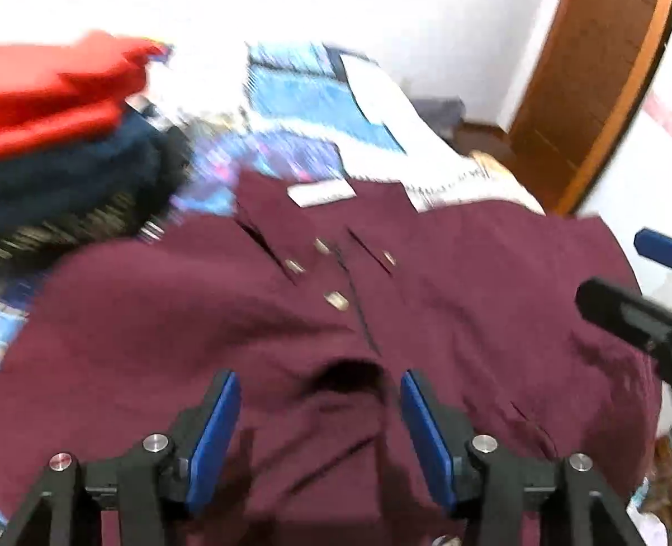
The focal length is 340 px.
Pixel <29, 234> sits 21.6 centimeters from the camera.
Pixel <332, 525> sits 12.6 centimeters from the camera.
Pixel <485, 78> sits 174.2 centimeters from the camera.
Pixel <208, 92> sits 52.7 centimeters from the camera.
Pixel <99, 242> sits 27.5 centimeters from the camera.
